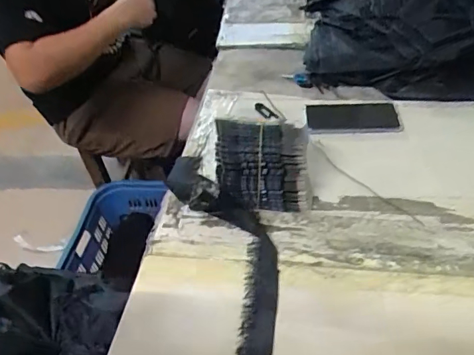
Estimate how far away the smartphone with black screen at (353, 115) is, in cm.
78.7
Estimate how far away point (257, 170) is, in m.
0.58
